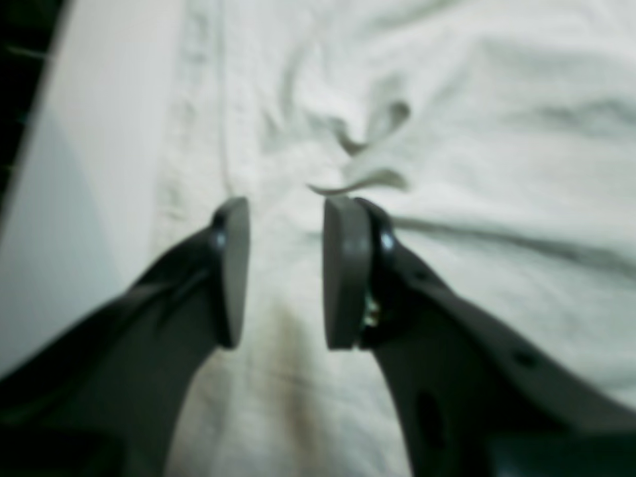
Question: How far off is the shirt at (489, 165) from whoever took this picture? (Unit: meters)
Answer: It's roughly 0.186 meters from the lens.

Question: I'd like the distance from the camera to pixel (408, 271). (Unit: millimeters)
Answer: I'd estimate 87 millimeters.

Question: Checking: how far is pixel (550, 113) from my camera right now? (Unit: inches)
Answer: Approximately 7.2 inches.

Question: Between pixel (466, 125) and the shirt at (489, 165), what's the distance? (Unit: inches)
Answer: roughly 0.9 inches

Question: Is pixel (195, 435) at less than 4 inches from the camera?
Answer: no

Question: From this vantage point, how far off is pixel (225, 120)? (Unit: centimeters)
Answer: Looks like 21.7 centimeters.

